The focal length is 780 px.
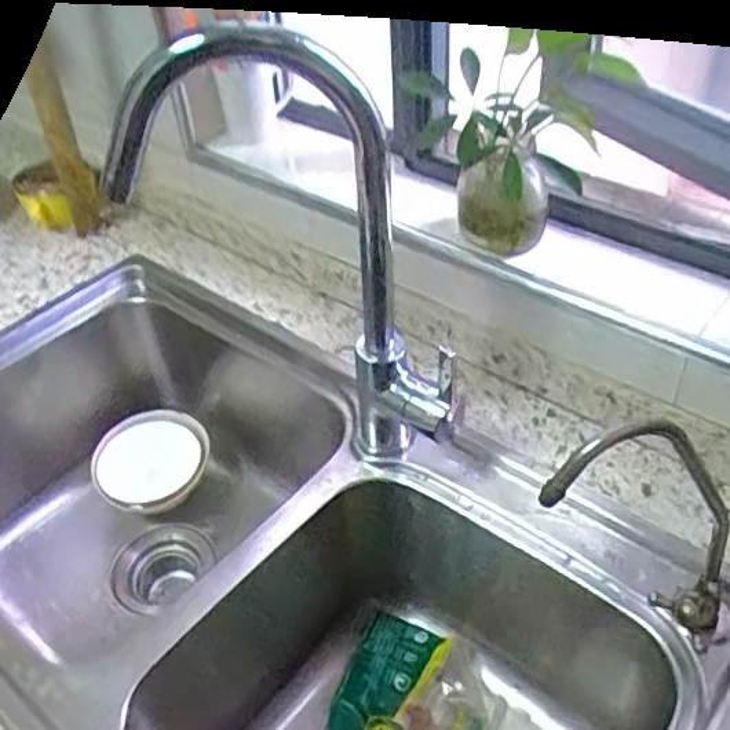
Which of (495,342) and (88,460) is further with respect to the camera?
(88,460)

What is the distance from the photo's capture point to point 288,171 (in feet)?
3.173

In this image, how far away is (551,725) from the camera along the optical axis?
2.201 feet

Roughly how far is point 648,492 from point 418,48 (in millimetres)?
444

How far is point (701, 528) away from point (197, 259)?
2.036 ft

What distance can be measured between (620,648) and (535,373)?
23.6 cm

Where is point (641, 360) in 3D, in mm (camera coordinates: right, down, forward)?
(227, -4, 639)

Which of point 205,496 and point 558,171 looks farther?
point 205,496

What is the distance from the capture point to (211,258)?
3.034ft

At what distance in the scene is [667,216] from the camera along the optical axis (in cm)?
74.8

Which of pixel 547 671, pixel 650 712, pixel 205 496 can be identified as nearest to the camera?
pixel 650 712

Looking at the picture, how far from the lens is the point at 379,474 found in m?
0.670

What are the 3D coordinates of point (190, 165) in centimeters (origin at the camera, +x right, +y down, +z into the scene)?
(-20.4, -23.3, 91.0)

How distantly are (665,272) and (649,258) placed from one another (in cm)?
2.3

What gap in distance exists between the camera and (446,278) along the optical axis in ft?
2.370

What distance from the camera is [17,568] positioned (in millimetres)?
853

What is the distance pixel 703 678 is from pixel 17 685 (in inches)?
18.14

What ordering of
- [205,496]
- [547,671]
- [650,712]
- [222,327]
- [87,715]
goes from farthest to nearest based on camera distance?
1. [205,496]
2. [222,327]
3. [547,671]
4. [650,712]
5. [87,715]

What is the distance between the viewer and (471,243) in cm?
69.7

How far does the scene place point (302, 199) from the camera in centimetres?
80.6

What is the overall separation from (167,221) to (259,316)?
22.3cm

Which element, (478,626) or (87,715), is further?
(478,626)

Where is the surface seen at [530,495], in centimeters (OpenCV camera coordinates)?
(13.4, 10.5, 63.0)
